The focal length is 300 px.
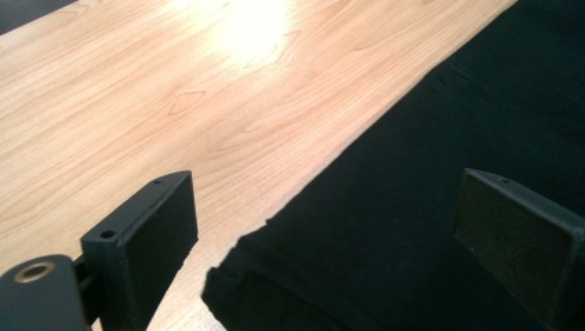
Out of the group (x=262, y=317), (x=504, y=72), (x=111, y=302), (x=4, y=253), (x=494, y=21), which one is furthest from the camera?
(x=494, y=21)

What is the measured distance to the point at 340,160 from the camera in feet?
0.633

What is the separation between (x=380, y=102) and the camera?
0.716 ft

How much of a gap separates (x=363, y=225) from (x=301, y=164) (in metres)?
0.055

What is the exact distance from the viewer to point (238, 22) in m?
0.266

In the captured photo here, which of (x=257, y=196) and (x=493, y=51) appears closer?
(x=257, y=196)

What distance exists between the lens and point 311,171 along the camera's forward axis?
19.3 centimetres

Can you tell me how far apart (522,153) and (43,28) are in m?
0.402

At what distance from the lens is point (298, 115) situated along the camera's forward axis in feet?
0.706

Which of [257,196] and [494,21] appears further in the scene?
[494,21]

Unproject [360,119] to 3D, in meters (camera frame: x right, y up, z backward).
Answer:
(0.048, 0.033, -0.212)

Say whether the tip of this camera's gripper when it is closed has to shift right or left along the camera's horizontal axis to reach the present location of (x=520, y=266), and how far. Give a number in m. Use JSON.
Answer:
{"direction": "right", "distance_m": 0.043}

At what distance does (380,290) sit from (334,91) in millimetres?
140

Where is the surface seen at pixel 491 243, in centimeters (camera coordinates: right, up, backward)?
(5.2, -2.0, -7.8)

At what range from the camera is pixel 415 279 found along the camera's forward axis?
0.158 meters

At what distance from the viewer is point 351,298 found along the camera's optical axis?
6.08 inches

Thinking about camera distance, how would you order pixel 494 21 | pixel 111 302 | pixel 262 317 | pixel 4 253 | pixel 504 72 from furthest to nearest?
pixel 494 21
pixel 504 72
pixel 4 253
pixel 262 317
pixel 111 302

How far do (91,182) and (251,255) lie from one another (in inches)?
4.67

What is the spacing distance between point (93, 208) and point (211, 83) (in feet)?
0.392

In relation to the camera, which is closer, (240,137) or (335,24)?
(240,137)

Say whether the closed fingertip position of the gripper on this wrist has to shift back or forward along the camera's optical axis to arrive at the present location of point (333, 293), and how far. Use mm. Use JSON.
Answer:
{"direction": "forward", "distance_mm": 43}

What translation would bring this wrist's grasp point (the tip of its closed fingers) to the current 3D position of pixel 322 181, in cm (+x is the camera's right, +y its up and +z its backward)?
(0.8, -0.2, -7.3)

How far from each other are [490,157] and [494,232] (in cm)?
13.7

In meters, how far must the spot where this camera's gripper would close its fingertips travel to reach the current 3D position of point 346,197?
0.071

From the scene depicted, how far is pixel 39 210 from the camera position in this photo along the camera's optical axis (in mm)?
186

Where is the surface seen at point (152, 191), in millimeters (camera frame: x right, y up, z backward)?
(-38, -7, -80)

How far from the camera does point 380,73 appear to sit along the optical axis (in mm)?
232
